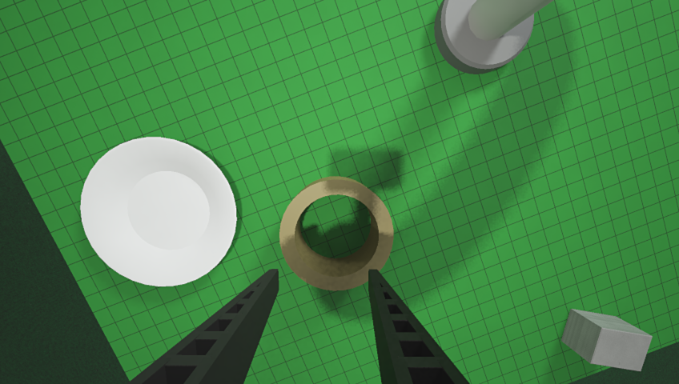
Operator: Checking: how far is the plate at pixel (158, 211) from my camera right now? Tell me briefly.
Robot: About 0.284 meters.
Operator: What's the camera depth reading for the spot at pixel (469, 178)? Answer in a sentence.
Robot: It's about 0.297 meters away.
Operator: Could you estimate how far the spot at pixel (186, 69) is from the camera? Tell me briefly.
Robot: Close to 0.273 meters.
